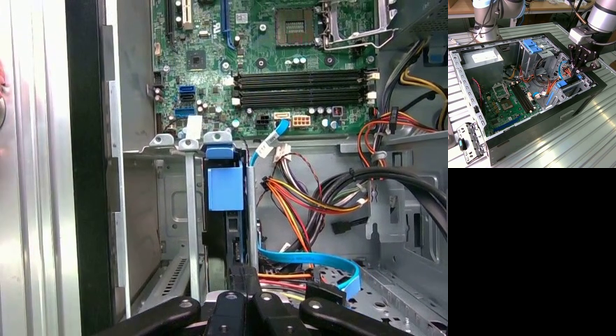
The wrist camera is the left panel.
Q: Camera distance of the disk at column 227, row 234?
A: 174 mm
Q: Which is more close to camera, the surface at column 77, row 31 or the surface at column 51, row 138?
A: the surface at column 77, row 31
Q: Which is closer: the surface at column 62, row 122, the surface at column 84, row 115?
A: the surface at column 84, row 115
Q: the surface at column 356, row 212 vs the surface at column 391, row 181, which is further away
A: the surface at column 356, row 212
Q: How far does the camera sit from the surface at column 218, row 114?
A: 308 mm
Q: Distance between the surface at column 356, row 212 and the disk at column 227, row 234 please
A: 208 mm
